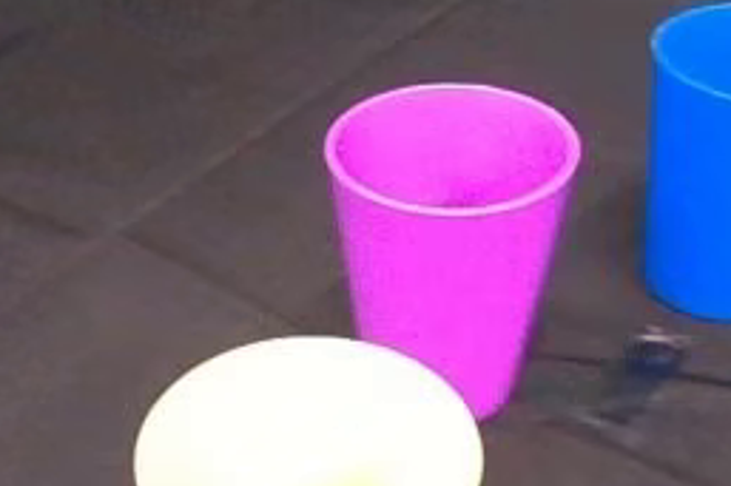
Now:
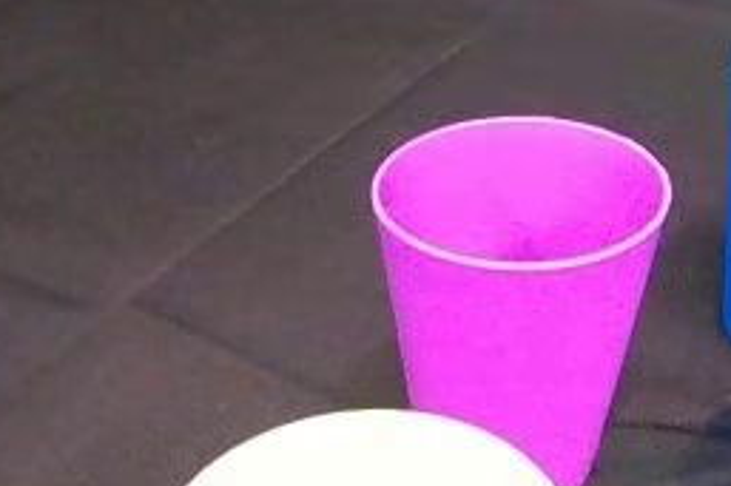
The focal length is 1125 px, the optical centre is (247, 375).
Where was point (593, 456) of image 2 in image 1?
[512, 382]
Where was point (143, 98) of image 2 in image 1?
[144, 47]
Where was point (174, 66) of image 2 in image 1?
[174, 18]
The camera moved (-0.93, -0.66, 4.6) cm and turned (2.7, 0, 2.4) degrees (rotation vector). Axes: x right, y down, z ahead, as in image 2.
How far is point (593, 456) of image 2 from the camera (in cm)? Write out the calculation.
Match in image 1: (512, 382)
Lens distortion: small
Corrected for the turn = (512, 382) rotated by (-2.7, 0, -2.4) degrees = (513, 424)
Parallax in x = 513 - 593 = -80 px
Pixels from centre = 513 - 247 = 266 px
Depth = (focal length * move right - pixels from centre * move ahead) / parallax = (1125 * (-0.93) - 266 * 4.6) / (-80) = (-1046.25 - 1223.6) / (-80) = -2269.85 / (-80) = 28.4 cm
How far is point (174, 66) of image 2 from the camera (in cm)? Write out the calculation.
Match in image 1: (174, 18)
Lens distortion: small
Corrected for the turn = (174, 18) rotated by (-2.7, 0, -2.4) degrees = (161, 79)
Parallax in x = 161 - 174 = -13 px
Pixels from centre = 161 - 247 = -86 px
Depth = (focal length * move right - pixels from centre * move ahead) / parallax = (1125 * (-0.93) - (-86) * 4.6) / (-13) = (-1046.25 - (-395.6)) / (-13) = -650.65 / (-13) = 50.0 cm
